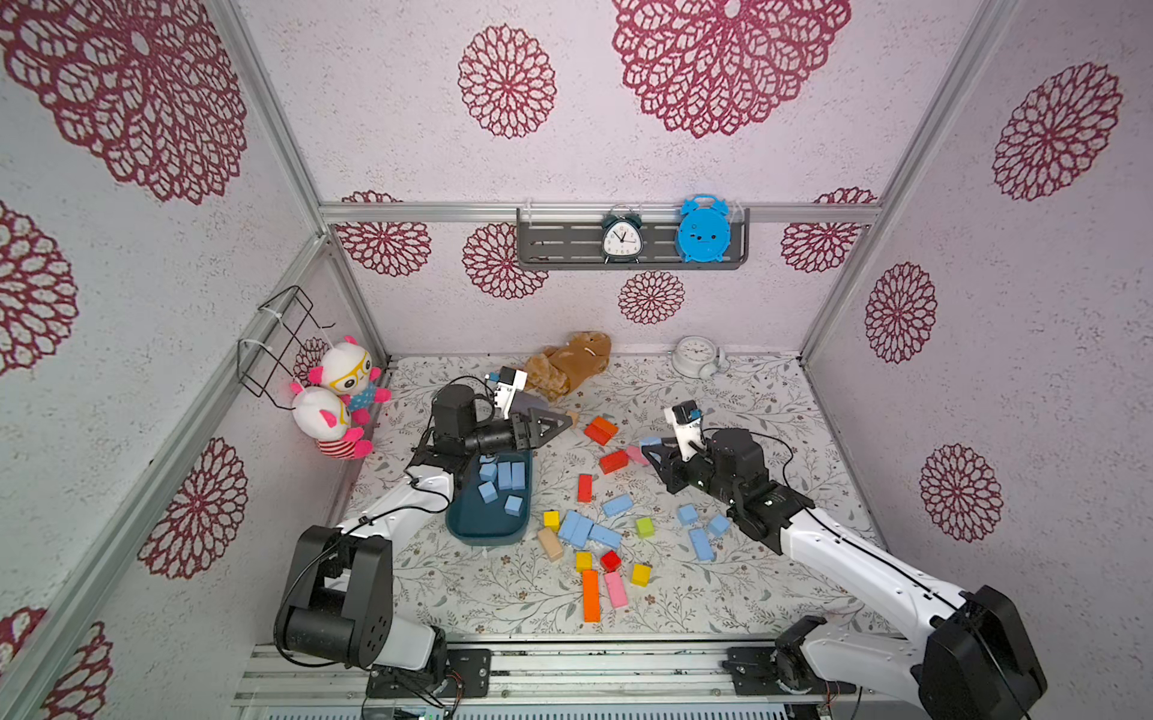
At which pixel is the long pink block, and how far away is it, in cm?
(617, 589), 84.5 cm
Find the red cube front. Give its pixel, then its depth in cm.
(611, 561), 86.7 cm
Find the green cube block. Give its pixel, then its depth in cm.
(645, 526), 90.4 cm
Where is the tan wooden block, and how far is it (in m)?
(549, 539), 0.889 m
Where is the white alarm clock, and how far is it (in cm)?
(696, 356), 119.6 cm
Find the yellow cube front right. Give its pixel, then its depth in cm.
(641, 574), 84.6 cm
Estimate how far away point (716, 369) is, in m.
1.171
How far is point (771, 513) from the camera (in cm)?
59.1
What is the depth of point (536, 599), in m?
0.838
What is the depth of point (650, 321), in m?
1.213
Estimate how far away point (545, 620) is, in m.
0.813
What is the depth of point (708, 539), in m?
0.908
